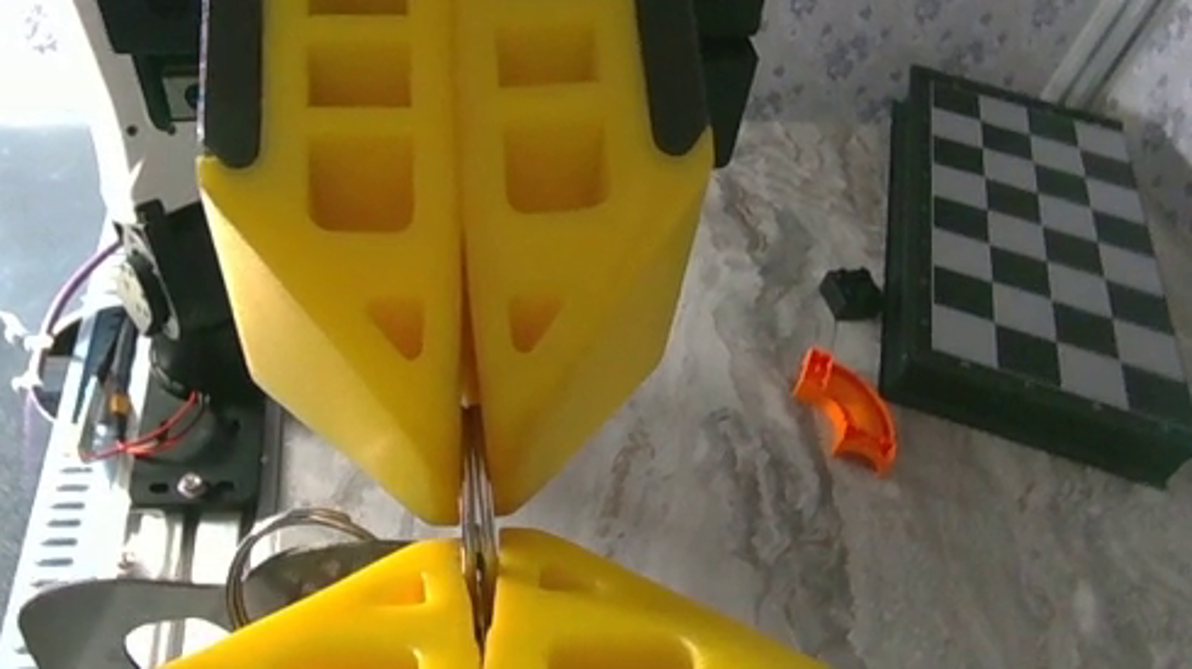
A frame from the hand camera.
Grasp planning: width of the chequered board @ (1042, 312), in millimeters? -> 195mm
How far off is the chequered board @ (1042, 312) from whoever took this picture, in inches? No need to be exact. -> 25in
